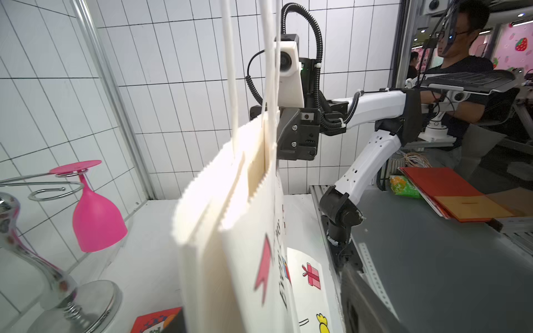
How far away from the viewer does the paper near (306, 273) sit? Approximately 16.0 in.
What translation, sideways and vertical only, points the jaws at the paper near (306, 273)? Right by 2.6 in, then down by 11.4 in.
